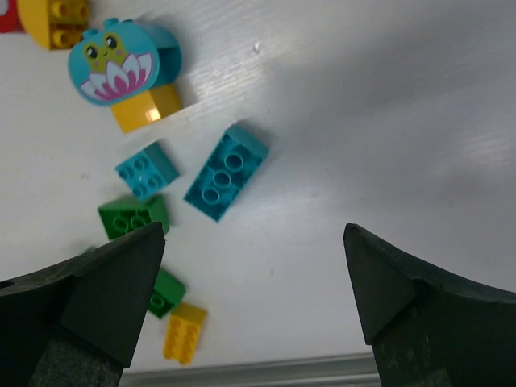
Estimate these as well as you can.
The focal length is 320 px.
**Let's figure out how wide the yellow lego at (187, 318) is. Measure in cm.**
2.9 cm

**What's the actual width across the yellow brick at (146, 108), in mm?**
18 mm

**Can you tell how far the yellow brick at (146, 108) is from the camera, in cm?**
19.5 cm

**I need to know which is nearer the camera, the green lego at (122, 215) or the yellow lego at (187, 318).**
the green lego

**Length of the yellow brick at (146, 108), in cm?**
4.3 cm

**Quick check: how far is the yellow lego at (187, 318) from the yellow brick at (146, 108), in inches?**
7.8 in

